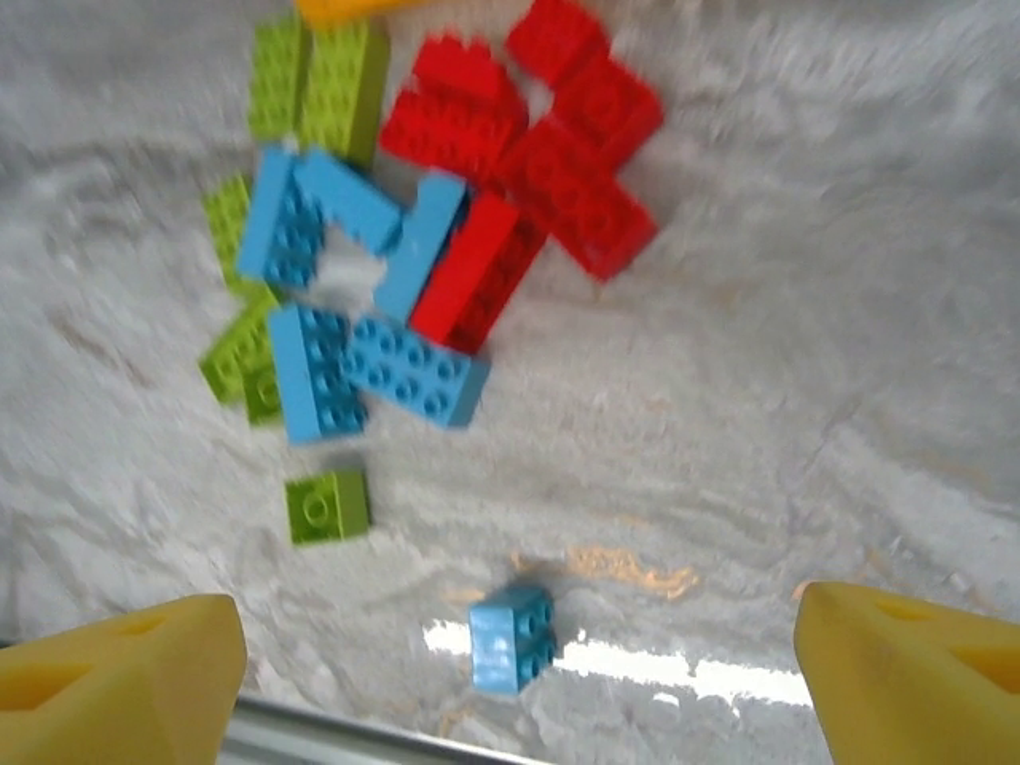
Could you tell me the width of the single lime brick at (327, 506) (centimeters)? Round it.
It's about 4 centimeters across.

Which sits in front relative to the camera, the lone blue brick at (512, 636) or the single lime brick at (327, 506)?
The lone blue brick is closer to the camera.

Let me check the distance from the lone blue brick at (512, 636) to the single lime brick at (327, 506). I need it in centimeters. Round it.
That's roughly 11 centimeters.

